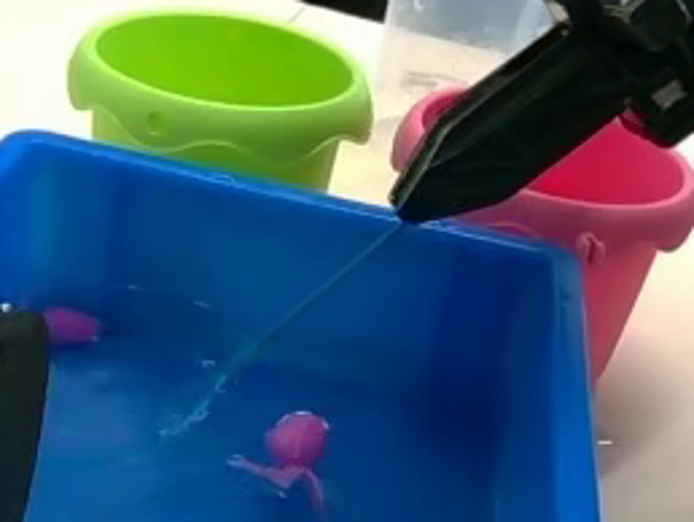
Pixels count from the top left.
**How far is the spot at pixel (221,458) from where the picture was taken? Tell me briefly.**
0.342 m, roughly.

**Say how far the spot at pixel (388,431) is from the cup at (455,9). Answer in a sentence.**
My estimate is 0.292 m.

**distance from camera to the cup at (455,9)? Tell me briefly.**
0.577 m or so.

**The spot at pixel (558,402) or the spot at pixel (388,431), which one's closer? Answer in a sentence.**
The closer one is the spot at pixel (558,402).

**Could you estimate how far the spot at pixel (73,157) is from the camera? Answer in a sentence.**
The depth is 0.362 m.

